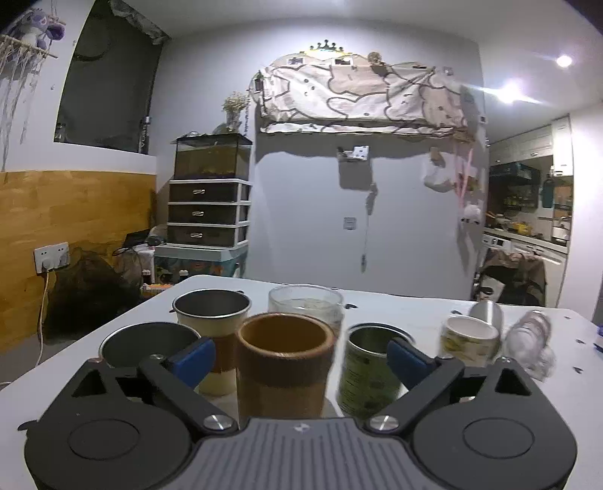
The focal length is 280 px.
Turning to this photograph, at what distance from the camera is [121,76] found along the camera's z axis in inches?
35.66

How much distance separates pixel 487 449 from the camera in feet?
0.140

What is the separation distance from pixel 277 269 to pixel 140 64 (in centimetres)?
138.4

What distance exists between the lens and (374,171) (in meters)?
1.166

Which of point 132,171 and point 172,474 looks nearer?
point 172,474

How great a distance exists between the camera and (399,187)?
1.167 m

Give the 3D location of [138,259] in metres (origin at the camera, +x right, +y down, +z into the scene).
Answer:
(-0.673, -0.069, 1.028)

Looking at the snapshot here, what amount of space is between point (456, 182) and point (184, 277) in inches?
49.63

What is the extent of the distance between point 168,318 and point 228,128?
96.5 cm

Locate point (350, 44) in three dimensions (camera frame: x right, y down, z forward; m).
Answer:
(0.243, -1.123, 1.010)

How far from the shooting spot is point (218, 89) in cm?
115.5

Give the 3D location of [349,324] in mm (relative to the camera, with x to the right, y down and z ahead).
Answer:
(91, 90, 511)

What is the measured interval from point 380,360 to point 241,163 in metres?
1.100

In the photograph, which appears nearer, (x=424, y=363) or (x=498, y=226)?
(x=424, y=363)

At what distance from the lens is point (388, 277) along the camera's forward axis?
126.9 centimetres

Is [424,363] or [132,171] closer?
[424,363]

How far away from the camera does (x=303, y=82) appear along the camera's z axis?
3.543 ft

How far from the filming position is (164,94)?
118.6cm

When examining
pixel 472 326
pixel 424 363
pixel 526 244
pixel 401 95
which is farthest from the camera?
pixel 526 244

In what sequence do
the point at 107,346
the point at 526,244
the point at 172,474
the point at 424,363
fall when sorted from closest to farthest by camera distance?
the point at 172,474
the point at 424,363
the point at 107,346
the point at 526,244

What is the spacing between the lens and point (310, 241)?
128.9cm

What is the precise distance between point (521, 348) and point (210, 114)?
149.1 centimetres

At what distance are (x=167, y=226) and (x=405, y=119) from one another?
115.8cm
